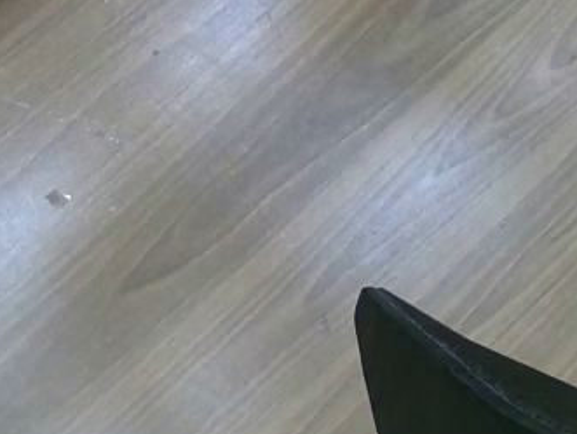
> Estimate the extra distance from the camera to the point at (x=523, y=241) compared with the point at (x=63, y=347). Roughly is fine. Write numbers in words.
seven centimetres
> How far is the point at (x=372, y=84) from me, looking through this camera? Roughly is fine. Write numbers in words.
thirty-seven centimetres
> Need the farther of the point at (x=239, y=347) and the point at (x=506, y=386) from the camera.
the point at (x=239, y=347)
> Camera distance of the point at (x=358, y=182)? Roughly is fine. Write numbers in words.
thirty-seven centimetres
